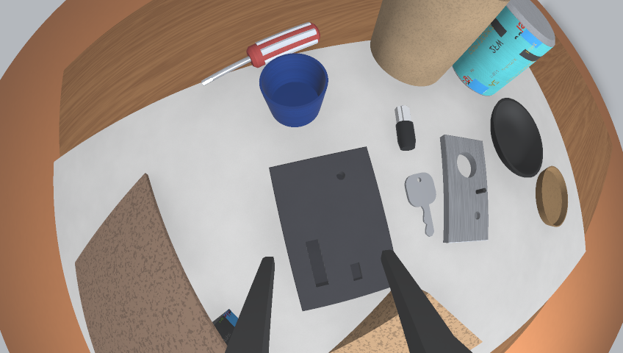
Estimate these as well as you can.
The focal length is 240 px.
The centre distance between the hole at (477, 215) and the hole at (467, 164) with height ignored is 4.6 cm.
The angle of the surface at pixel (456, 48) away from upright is 2°.
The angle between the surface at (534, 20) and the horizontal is 0°.
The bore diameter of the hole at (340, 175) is 0.6 cm.
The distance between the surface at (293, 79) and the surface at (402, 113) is 9.7 cm.
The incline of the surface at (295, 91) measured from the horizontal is 0°.
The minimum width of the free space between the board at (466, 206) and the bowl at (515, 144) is 1.1 cm.
